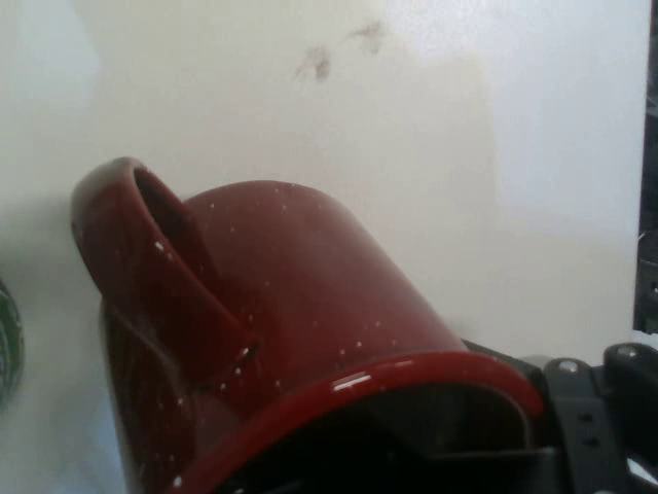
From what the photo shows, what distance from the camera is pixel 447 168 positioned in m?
0.234

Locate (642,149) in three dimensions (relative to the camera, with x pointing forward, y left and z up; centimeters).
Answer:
(24.5, -12.2, 3.8)

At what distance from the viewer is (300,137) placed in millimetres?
222

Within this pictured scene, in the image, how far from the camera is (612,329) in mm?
259

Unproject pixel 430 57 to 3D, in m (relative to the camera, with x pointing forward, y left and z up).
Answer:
(0.224, -0.036, 0.068)

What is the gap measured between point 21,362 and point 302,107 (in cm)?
12.7

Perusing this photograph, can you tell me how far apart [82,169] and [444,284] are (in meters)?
0.138

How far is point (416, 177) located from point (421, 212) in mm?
13

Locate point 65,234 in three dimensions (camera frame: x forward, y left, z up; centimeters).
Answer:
(21.4, 9.0, 0.4)

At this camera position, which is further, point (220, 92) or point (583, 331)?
point (583, 331)

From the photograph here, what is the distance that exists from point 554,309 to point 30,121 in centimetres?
20.5

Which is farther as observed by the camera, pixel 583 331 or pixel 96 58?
pixel 583 331

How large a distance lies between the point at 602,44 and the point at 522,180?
0.189 feet

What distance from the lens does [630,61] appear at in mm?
238

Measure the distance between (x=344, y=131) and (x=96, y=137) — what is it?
8.5 centimetres

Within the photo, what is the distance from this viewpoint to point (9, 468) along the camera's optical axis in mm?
224

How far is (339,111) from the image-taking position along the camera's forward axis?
0.223 meters

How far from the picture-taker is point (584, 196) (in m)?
0.245

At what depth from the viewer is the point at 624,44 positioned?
0.236 meters

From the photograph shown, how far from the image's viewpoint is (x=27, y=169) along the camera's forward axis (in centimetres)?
20.8

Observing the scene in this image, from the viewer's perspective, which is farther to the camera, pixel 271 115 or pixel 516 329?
pixel 516 329
